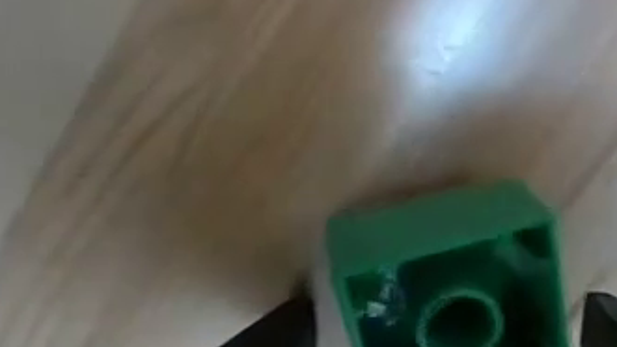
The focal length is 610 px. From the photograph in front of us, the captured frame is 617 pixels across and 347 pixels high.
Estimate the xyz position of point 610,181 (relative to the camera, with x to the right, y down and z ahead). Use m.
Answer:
(0.053, 0.001, 0.100)

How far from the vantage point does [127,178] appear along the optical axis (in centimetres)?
9.7

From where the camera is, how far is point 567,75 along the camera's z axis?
0.310 ft

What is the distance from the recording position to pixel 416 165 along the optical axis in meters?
0.10

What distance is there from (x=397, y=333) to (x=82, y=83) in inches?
2.29

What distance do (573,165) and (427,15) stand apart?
3.6 cm

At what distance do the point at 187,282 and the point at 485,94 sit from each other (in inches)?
2.26

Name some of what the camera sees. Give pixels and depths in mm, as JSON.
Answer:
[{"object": "small green block", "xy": [438, 284], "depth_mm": 84}]

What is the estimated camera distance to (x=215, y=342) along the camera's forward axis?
0.348ft

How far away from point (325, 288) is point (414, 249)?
28 mm

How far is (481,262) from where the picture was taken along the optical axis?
8.6cm

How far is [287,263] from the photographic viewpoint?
10.2 cm

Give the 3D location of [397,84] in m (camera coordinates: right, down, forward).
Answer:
(0.014, -0.014, 0.094)

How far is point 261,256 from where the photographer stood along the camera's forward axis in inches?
4.00

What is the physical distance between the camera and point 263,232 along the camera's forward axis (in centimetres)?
10.0
